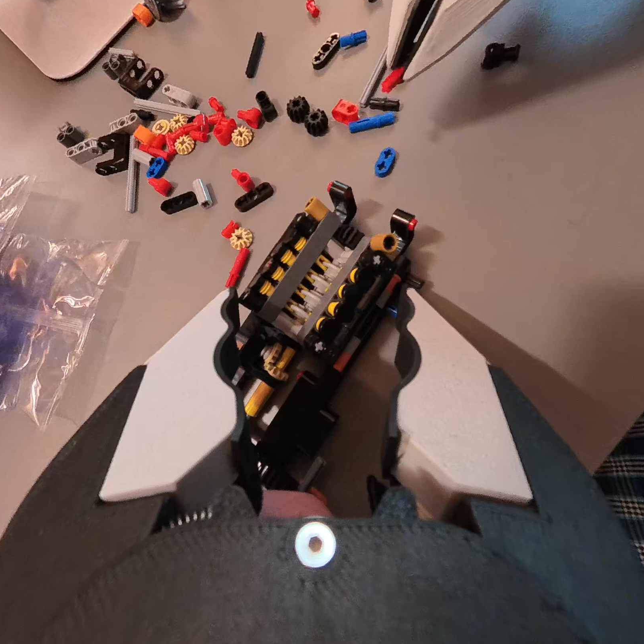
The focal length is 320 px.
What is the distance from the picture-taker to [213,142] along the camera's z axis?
199 millimetres

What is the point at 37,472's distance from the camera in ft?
0.583

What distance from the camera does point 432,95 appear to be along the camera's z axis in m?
0.173

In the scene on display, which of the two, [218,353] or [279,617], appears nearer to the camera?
[279,617]

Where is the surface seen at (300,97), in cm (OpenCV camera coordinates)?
(-1.2, -12.7, 18.1)

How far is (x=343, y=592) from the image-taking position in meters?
0.044

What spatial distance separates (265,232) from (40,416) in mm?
154

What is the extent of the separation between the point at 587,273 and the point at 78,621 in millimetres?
186

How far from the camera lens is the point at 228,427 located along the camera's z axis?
0.072m

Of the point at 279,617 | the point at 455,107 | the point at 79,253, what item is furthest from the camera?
the point at 79,253

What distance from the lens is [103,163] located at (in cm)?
20.4

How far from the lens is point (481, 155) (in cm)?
16.1

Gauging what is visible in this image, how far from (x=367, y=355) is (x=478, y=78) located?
0.157m

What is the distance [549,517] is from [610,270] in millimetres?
130

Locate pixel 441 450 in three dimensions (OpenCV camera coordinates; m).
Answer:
(0.025, 0.027, 0.068)

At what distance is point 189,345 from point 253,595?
6.8 centimetres

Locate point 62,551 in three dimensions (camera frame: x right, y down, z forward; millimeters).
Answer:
(-42, 37, 51)

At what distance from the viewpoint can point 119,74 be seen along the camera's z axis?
0.737 ft

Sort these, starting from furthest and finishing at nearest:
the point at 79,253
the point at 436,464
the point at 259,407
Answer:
the point at 79,253 → the point at 259,407 → the point at 436,464

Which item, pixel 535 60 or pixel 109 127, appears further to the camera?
pixel 109 127

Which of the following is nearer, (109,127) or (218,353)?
(218,353)

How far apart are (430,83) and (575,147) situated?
80 mm

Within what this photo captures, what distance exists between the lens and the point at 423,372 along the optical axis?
87 mm
